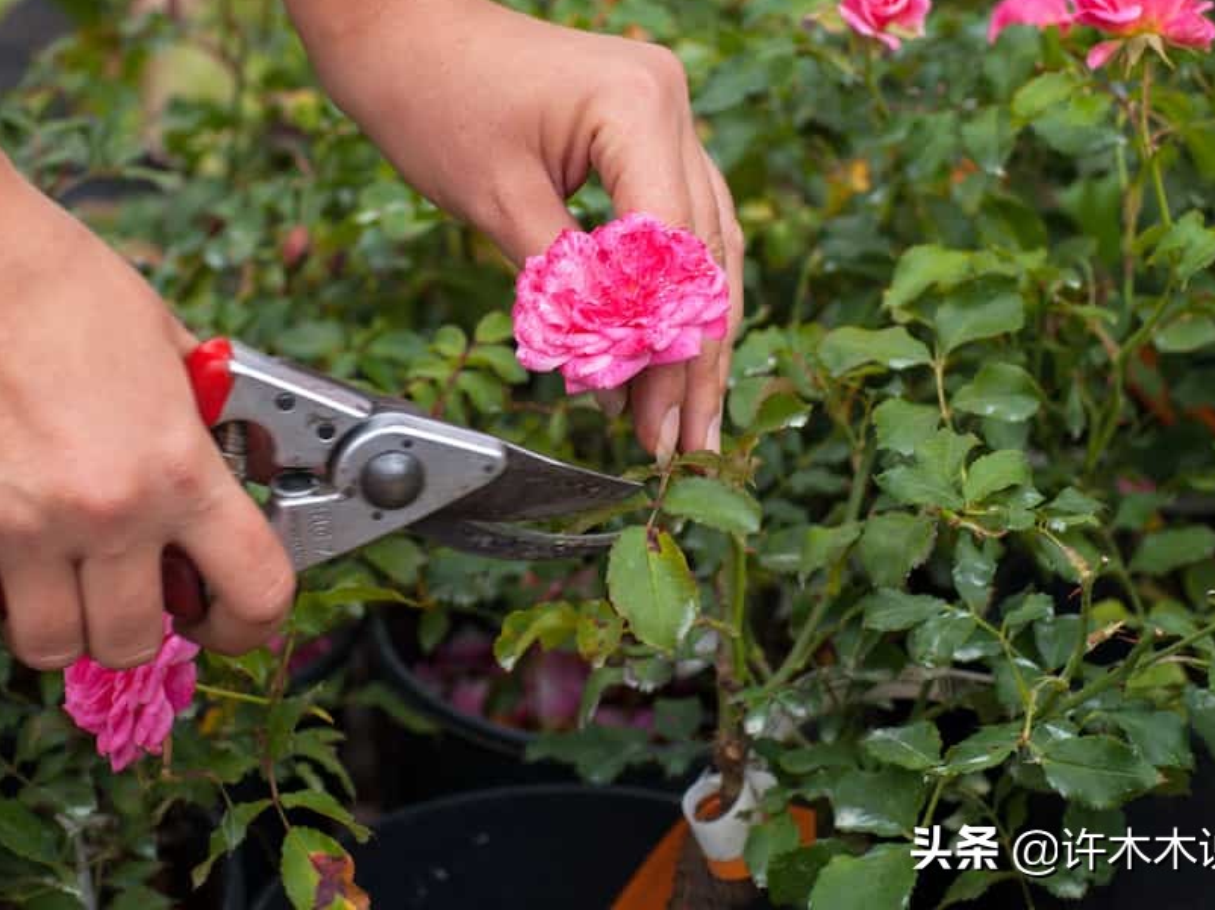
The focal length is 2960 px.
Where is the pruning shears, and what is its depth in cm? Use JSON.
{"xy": [281, 447], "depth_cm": 69.4}
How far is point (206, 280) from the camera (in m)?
1.02
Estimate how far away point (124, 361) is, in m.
0.61
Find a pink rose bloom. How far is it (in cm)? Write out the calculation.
Position in the image: (618, 302)
Edges: (517, 327), (723, 274)
Size in pixels = √((723 − 517)² + (327 − 274)²) = 213 px
Physical size ≈ 4.9 cm
Distance from the camera = focal length × physical size / size in pixels = 2960 × 4.9 / 213 = 68.1 cm
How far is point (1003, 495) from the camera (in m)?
0.75
